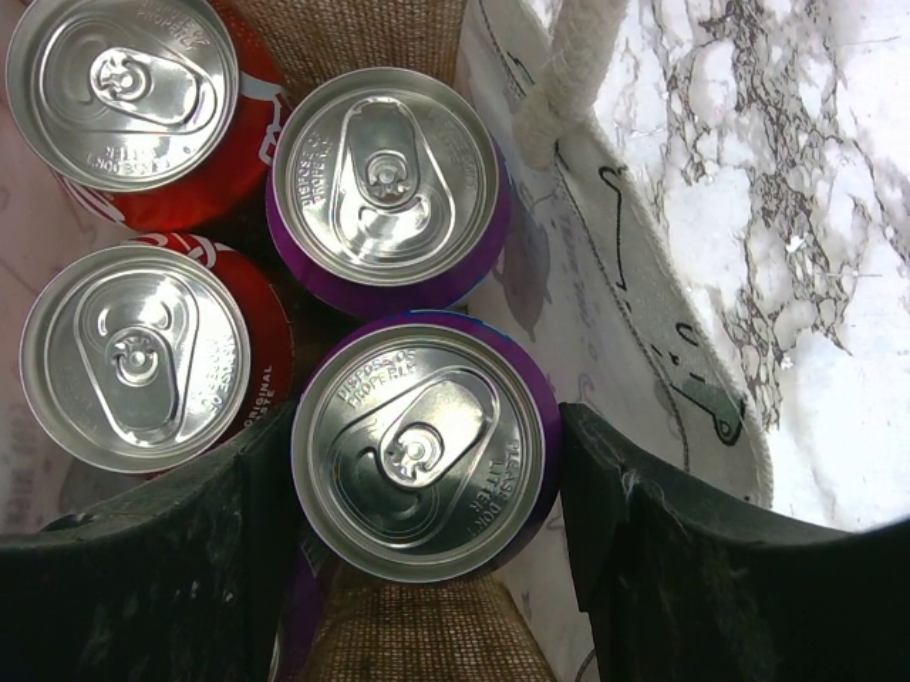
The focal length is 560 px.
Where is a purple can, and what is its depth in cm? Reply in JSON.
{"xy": [387, 195], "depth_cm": 13.3}
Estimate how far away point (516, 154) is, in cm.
14.5
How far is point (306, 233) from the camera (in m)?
0.131
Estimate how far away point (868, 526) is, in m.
0.260
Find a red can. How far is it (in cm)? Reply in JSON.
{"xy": [150, 103], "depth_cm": 13.1}
